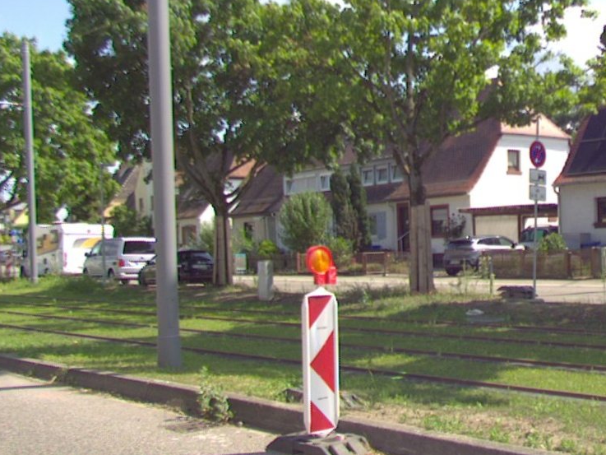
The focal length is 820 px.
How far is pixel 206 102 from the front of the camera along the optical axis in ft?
110

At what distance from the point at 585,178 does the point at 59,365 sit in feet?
82.3

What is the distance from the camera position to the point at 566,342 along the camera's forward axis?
470 inches

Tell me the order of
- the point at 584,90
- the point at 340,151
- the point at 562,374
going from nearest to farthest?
the point at 562,374 → the point at 584,90 → the point at 340,151

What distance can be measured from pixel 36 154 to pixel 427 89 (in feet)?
94.2

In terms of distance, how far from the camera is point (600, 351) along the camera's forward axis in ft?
34.6

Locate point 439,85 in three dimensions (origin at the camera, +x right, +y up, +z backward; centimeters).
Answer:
(314, 317, -1869)

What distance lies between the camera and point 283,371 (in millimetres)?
10601

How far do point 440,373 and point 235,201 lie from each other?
19926 millimetres

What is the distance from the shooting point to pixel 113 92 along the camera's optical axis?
27.0 meters

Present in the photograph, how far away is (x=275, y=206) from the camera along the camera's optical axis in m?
52.8

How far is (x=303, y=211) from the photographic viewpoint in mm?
43231

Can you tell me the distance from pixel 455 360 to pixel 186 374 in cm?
337

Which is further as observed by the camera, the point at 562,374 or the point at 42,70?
the point at 42,70

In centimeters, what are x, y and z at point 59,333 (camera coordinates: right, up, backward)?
(-488, -214, -1825)

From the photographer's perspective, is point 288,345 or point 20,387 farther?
point 288,345

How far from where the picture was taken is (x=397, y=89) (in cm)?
2117

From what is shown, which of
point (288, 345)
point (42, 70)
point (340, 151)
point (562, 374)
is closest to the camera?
point (562, 374)

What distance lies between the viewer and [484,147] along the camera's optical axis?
38745 millimetres

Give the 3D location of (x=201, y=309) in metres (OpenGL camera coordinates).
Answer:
(-2.65, -2.18, -23.38)

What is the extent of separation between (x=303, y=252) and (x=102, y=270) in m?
12.3

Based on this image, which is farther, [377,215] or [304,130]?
[377,215]

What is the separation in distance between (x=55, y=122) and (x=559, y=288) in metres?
30.0
